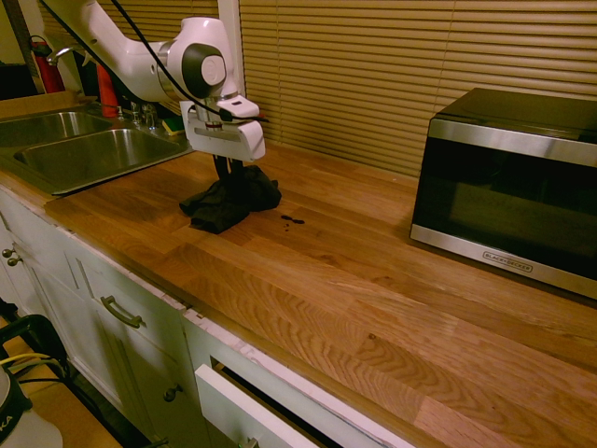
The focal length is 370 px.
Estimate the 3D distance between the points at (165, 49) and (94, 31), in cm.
9.7
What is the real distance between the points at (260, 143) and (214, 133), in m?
0.113
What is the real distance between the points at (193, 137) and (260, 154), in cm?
18.5
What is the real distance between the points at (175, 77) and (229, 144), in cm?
17.6
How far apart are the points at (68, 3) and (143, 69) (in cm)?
15.0
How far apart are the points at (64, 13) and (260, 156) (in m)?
0.358
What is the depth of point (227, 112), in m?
0.670
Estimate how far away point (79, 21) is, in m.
0.494
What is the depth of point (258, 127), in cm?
69.7
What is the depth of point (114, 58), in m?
0.576
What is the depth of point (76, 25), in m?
0.501
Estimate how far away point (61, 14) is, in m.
0.479
